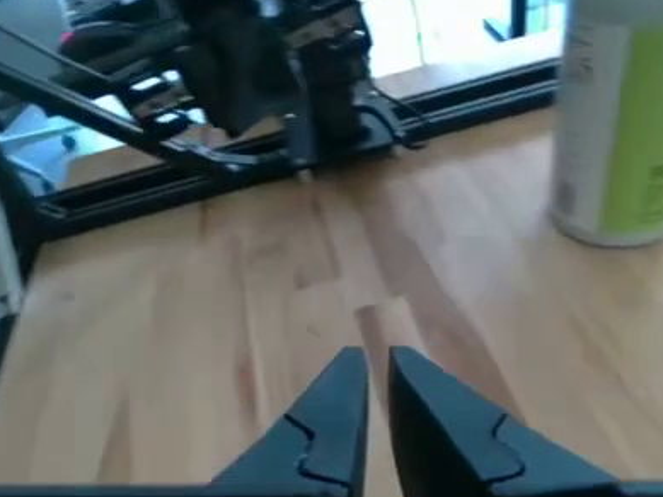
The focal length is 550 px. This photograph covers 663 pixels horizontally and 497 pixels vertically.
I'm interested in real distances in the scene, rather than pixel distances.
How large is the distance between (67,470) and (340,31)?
36.8 centimetres

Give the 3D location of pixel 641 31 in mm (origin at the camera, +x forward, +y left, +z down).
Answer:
(334, -187, -131)

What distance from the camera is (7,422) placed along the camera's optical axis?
42.9 centimetres

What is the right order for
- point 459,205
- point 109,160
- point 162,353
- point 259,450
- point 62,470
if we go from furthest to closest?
point 109,160 > point 459,205 > point 162,353 > point 62,470 > point 259,450

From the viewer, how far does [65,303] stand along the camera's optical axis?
52.6 cm

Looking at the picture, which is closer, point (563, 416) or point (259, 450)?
point (259, 450)

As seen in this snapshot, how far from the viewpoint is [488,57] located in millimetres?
708

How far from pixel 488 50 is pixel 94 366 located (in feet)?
1.976

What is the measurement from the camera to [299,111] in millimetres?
652

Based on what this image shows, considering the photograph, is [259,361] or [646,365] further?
[259,361]

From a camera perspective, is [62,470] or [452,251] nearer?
[62,470]

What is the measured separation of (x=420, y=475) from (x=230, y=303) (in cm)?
41.7

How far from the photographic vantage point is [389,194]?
1.822ft

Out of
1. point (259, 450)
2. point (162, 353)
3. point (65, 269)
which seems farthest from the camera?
point (65, 269)

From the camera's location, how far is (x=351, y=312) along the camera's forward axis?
1.478ft

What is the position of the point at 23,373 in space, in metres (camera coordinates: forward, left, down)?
(0.467, 0.266, 0.108)

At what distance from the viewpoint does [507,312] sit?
41.9 centimetres

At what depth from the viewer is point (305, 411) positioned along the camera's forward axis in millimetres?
74

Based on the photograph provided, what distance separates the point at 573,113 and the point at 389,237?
0.609ft

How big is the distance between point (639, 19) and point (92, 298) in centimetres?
49.1

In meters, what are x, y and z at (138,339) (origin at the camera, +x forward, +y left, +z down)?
(0.471, 0.166, 0.079)

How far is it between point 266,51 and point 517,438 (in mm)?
343

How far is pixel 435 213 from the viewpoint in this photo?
522 millimetres
